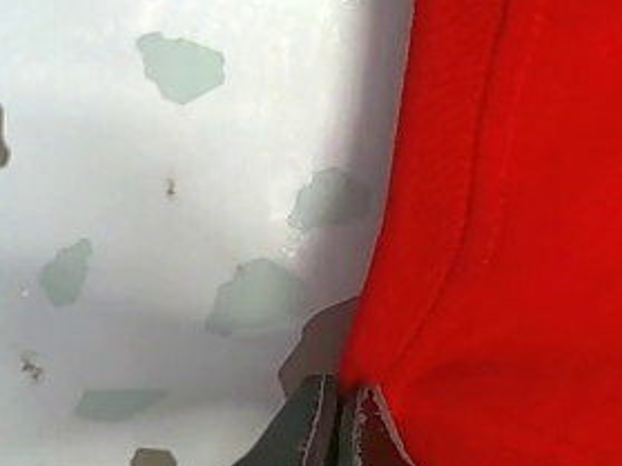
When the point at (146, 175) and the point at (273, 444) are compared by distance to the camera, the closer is the point at (273, 444).
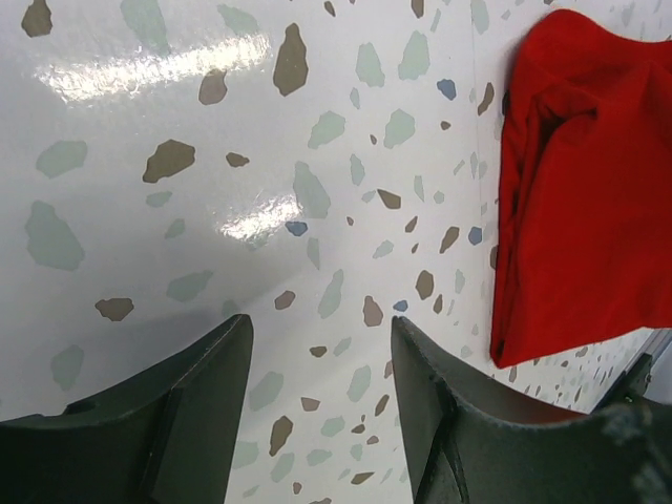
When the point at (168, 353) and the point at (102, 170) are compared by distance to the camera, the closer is the point at (102, 170).
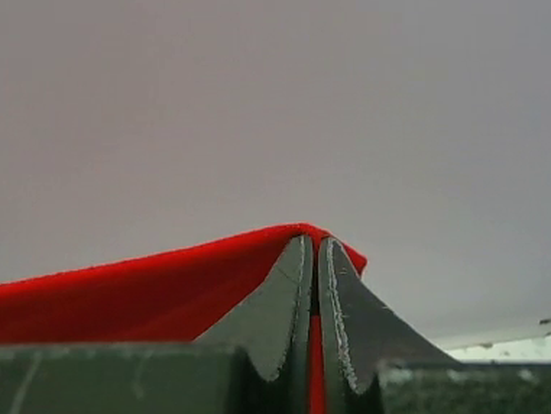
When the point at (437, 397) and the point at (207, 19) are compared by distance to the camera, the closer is the point at (437, 397).
